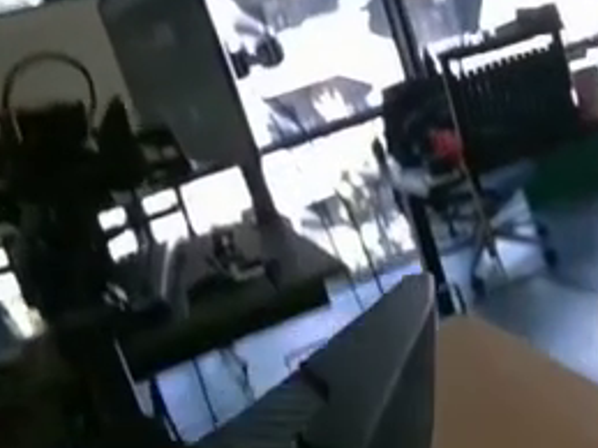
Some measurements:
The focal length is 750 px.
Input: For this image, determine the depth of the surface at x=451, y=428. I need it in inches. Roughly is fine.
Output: 24
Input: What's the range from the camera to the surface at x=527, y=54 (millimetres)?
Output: 2429
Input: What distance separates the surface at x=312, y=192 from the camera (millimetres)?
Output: 3689
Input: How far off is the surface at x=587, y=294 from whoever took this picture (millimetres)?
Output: 2781
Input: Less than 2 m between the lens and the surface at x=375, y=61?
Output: No
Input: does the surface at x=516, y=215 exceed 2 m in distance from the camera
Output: Yes
